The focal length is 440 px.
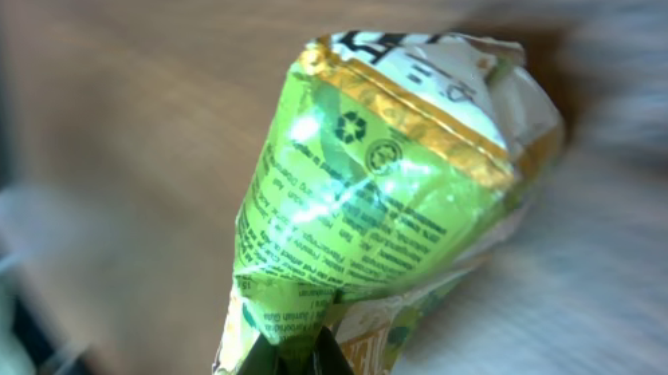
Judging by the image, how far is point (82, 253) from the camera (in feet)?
1.190

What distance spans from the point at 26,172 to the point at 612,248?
481 mm

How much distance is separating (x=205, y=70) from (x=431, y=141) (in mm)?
150

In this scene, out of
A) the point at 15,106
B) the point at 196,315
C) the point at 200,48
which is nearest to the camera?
the point at 200,48

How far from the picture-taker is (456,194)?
63 millimetres

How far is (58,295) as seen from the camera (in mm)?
455

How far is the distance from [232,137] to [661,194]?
0.147 m

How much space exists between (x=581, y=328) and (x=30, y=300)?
66.3 cm

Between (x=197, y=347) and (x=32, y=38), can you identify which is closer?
(x=197, y=347)

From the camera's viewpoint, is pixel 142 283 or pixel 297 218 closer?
pixel 297 218

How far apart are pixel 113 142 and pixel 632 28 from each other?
26.3 centimetres

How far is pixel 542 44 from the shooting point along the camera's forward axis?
10.6 centimetres

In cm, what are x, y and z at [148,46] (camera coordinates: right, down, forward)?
(-9.3, -7.1, 21.0)

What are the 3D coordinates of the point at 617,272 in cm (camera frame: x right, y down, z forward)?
(6.8, 2.1, 11.0)

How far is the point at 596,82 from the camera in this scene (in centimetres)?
10.2

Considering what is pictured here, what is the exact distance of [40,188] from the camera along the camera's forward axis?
0.391m

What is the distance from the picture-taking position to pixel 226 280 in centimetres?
22.3

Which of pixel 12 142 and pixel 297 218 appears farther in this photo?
pixel 12 142

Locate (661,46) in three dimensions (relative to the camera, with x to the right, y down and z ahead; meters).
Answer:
(0.066, -0.029, 0.094)

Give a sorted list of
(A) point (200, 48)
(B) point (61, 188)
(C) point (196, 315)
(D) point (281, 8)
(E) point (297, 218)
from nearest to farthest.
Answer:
(E) point (297, 218)
(D) point (281, 8)
(A) point (200, 48)
(C) point (196, 315)
(B) point (61, 188)

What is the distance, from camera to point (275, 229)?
0.071 m

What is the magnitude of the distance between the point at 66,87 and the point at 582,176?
1.024ft

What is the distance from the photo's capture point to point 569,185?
0.365 feet
